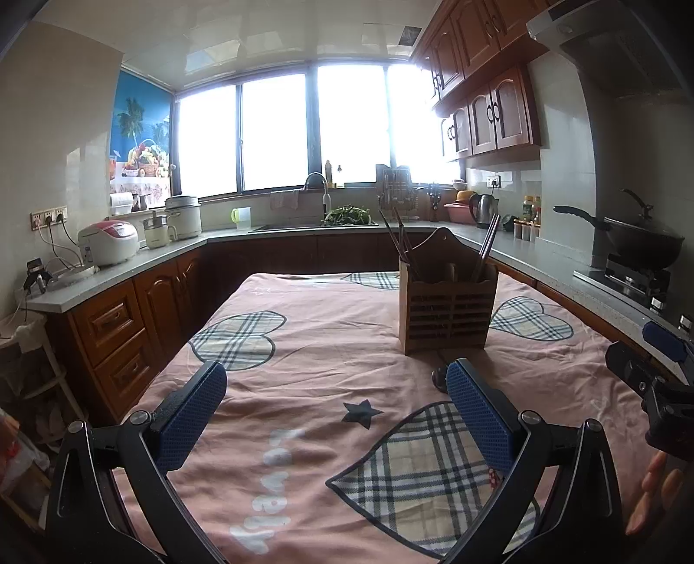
What's the distance from my viewpoint to pixel x=142, y=357 (mm)? No need to be exact. -> 929
Let me know the depth of pixel x=417, y=463. Report lengths in mm. No need to be exact. -> 207
Would you say pixel x=319, y=170 or pixel x=483, y=180 is farther from the camera? -> pixel x=319, y=170
Need depth of pixel x=354, y=283 from the camera. Report lengths in mm. No need to be exact. -> 729
I need the actual distance from pixel x=417, y=463 to pixel x=158, y=315, not the on-screen one. Report lengths in mm. No need to be exact. -> 1262
Guess how far pixel x=166, y=309 is from the lens. Report lengths in mm. No need to be exact. -> 1147
Is pixel x=158, y=315 more than 710 millimetres from where the picture was taken? True or false? -> True.
